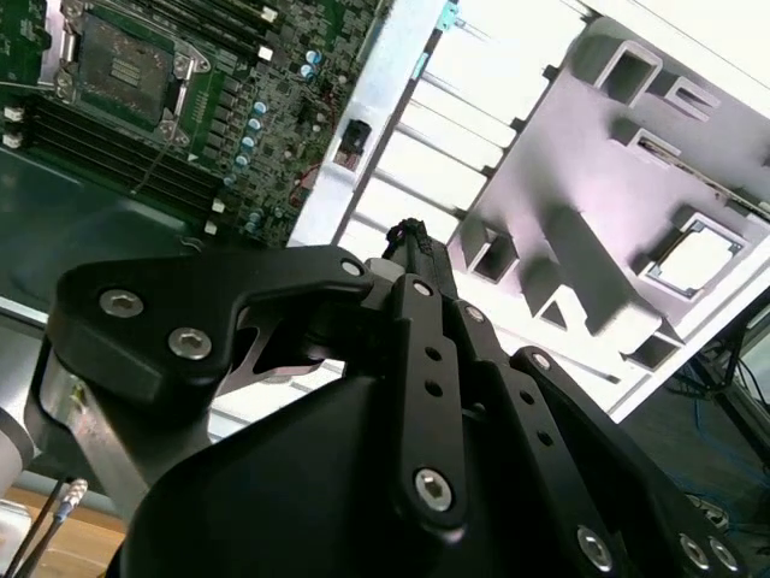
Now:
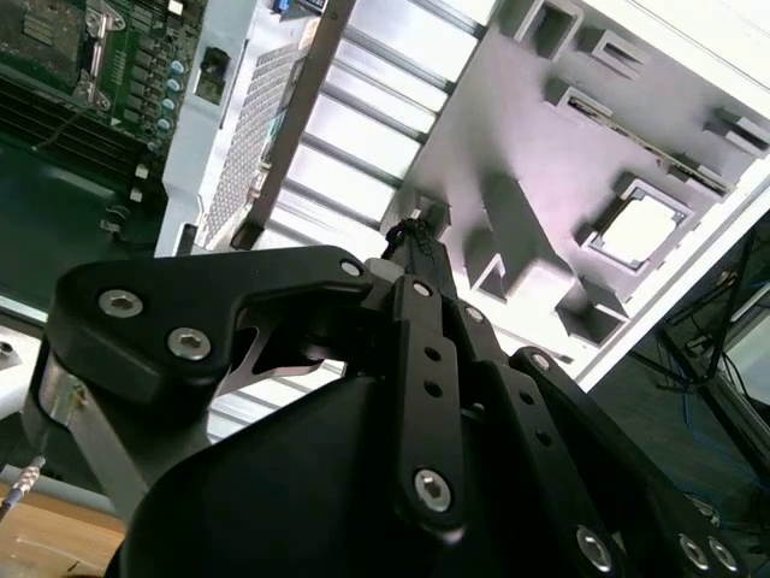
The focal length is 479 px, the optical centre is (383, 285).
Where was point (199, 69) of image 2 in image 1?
[339, 138]
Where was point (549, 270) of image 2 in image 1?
[640, 311]
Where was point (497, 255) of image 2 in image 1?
[562, 286]
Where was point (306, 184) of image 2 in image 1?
[372, 217]
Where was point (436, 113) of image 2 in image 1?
[504, 149]
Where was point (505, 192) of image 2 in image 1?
[568, 224]
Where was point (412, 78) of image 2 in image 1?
[483, 116]
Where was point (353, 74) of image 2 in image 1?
[425, 112]
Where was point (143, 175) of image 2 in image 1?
[220, 209]
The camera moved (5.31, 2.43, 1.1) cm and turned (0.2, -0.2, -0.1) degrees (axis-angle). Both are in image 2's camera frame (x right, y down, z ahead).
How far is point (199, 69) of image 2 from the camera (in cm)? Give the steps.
Match in image 1: (339, 138)
Lens distortion: small
Without the rotation = (339, 138) rotated by (-0.2, 0.2, 0.1) degrees = (341, 140)
Disparity in x = 341 - 199 = 142 px
Pixels from centre = 341 - 383 = -42 px
Depth = (focal length * move right - pixels from centre * move ahead) / disparity = (479 * 5.31 - (-42) * 1.1) / 142 = (2543.49 - (-46.2)) / 142 = 2589.69 / 142 = 18.2 cm
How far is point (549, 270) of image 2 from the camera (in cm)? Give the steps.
Match in image 1: (640, 311)
Lens distortion: small
Without the rotation = (640, 311) rotated by (-0.2, 0.2, 0.1) degrees = (642, 313)
Disparity in x = 642 - 549 = 93 px
Pixels from centre = 642 - 383 = 259 px
Depth = (focal length * move right - pixels from centre * move ahead) / disparity = (479 * 5.31 - 259 * 1.1) / 93 = (2543.49 - 284.9) / 93 = 2258.59 / 93 = 24.3 cm
